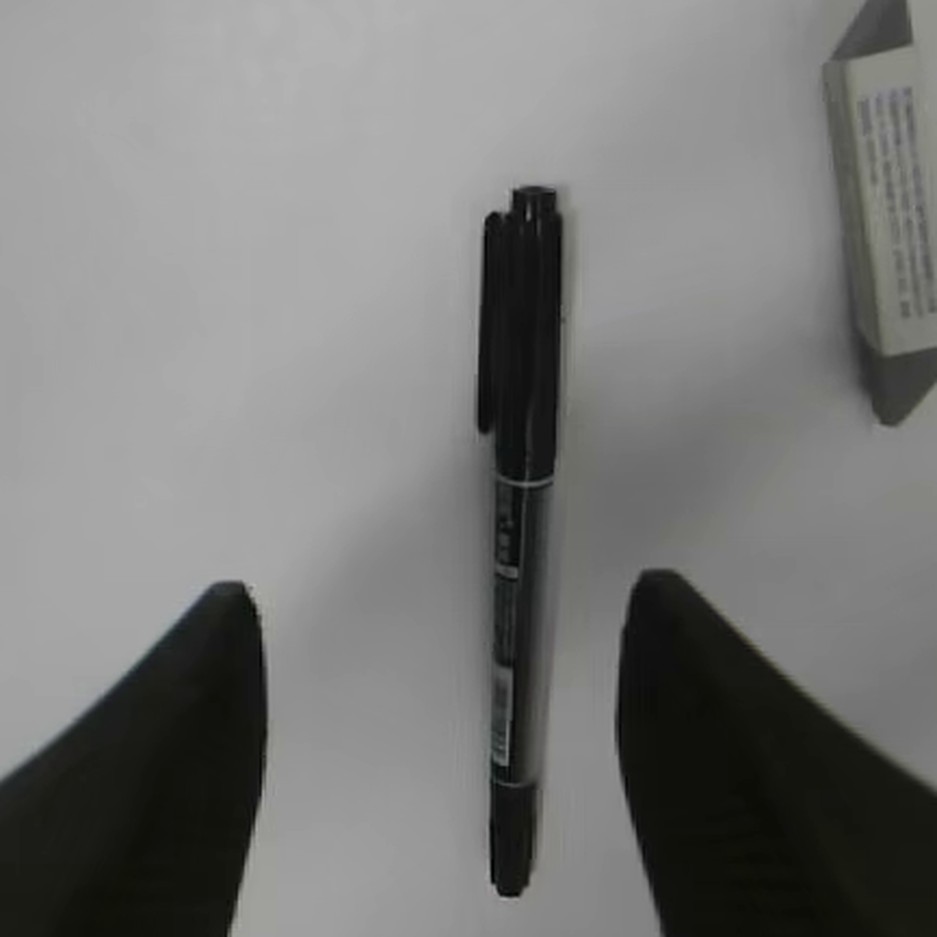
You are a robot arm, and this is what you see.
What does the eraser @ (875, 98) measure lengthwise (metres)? 0.059 metres
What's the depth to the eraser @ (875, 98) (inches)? 5.8 inches
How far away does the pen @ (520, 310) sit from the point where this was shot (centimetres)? 16.9 centimetres
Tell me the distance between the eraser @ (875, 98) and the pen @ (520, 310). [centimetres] 5.8 centimetres
